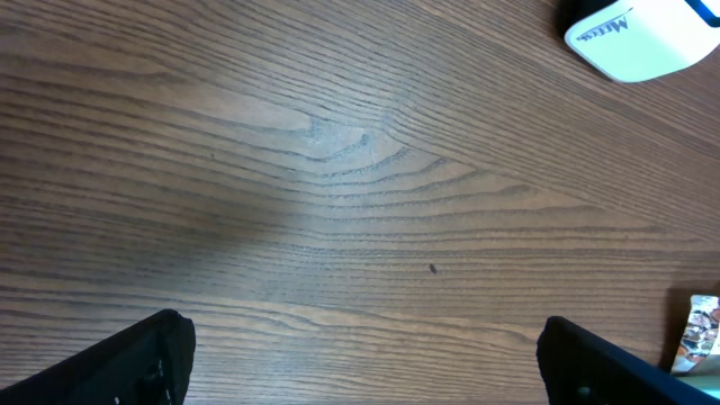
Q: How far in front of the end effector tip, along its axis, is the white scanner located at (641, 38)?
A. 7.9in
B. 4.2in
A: A
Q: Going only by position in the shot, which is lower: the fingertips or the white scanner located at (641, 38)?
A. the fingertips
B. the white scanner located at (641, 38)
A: A
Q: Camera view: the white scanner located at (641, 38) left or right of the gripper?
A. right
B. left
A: A
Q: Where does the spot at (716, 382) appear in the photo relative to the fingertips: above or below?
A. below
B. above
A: A
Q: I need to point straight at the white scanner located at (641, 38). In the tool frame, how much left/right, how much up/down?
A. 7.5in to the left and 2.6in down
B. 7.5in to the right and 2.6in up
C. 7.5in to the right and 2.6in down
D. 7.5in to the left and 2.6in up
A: B
